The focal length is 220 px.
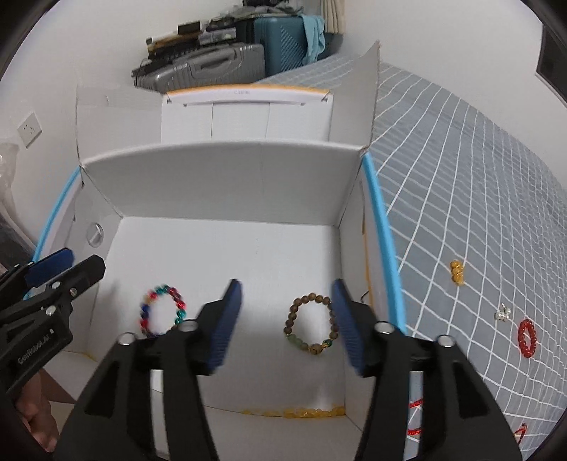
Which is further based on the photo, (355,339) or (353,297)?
(353,297)

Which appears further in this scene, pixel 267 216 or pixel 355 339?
pixel 267 216

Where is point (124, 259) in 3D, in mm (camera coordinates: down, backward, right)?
(39, -237, -227)

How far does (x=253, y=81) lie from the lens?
670mm

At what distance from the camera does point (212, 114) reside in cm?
35.9

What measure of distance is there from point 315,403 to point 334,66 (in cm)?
103.7

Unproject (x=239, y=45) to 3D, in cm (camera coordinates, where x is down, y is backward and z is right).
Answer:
(-65.9, -55.3, -17.6)

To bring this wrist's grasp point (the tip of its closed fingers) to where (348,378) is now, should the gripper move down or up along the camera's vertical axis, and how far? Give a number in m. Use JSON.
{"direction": "down", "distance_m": 0.101}

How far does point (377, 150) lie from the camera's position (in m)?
0.403

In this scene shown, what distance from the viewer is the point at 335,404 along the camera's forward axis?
0.527 ft

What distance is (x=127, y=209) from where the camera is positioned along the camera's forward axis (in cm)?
25.5

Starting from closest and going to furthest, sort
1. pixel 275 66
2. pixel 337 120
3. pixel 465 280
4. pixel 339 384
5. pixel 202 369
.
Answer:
pixel 202 369
pixel 339 384
pixel 465 280
pixel 337 120
pixel 275 66

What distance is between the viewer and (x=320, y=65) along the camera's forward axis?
71.8cm

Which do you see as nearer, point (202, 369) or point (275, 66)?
point (202, 369)

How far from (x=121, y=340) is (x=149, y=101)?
0.426m

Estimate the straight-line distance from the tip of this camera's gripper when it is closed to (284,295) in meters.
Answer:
0.100

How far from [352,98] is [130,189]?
0.979 feet

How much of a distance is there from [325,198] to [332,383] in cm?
19.2

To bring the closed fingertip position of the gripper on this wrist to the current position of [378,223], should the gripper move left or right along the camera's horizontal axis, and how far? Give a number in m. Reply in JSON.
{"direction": "right", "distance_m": 0.059}

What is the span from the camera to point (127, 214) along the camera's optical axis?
268mm

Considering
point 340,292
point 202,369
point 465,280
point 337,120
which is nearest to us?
point 202,369

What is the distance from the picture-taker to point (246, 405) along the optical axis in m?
0.160

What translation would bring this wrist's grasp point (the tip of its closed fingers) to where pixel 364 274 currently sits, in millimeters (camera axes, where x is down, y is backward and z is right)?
(-3, -33, 58)

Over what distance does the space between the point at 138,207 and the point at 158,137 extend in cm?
20.2

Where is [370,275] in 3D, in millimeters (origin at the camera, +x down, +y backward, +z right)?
(31, -147, 58)

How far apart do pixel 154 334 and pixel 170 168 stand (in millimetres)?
182

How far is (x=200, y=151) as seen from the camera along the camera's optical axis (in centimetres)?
18.1
